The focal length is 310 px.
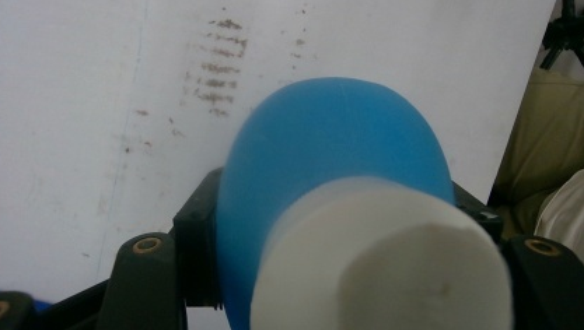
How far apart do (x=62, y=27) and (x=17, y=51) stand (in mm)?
38

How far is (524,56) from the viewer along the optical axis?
239mm

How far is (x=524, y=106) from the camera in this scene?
365 mm

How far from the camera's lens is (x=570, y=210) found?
350 millimetres

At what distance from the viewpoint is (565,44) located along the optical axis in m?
0.755

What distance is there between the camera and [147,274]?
63 millimetres

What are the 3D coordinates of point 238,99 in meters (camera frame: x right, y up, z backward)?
(-0.041, 0.050, -0.236)

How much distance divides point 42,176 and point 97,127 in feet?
0.195

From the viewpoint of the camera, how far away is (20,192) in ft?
0.785

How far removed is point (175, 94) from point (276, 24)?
9.4 cm

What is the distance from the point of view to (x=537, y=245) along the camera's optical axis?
6.9 cm

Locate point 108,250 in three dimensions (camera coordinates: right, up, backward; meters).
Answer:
(-0.149, -0.070, -0.246)

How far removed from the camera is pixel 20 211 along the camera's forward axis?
24.1 cm

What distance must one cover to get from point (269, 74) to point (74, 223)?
19.6 centimetres

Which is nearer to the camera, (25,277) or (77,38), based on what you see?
(77,38)
